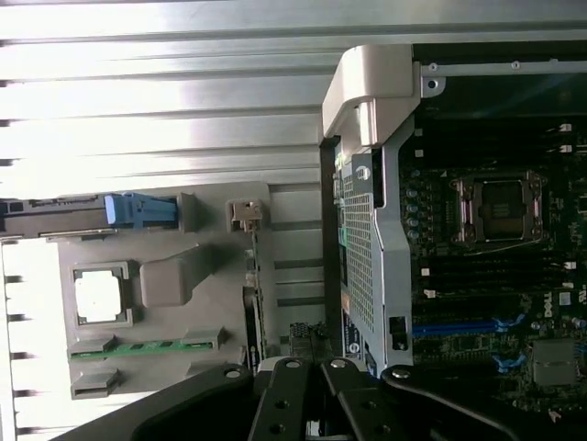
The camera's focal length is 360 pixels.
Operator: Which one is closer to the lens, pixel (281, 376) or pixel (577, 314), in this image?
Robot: pixel (281, 376)
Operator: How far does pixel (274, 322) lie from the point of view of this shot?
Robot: about 0.376 m
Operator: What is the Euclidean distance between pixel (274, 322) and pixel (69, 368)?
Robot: about 0.217 m
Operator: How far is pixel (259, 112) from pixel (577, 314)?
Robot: about 0.391 m
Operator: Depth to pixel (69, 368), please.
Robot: about 0.368 m
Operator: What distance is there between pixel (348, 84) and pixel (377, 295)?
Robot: about 0.129 m
